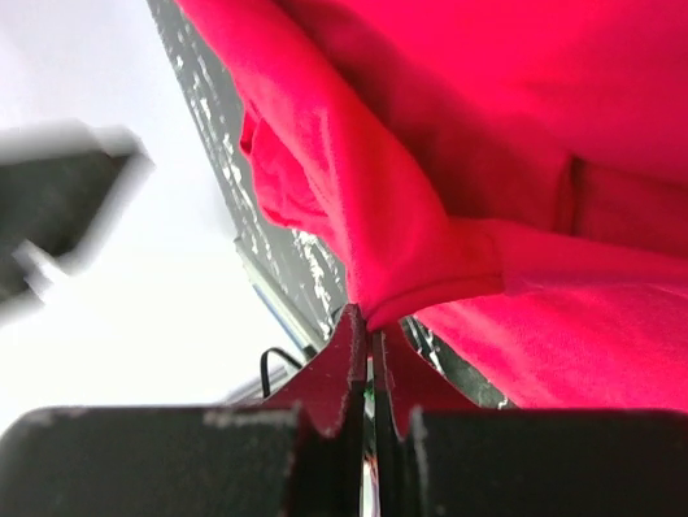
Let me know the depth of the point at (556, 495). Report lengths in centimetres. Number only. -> 3
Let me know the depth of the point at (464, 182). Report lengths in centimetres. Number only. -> 15
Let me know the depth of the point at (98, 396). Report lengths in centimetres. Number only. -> 70
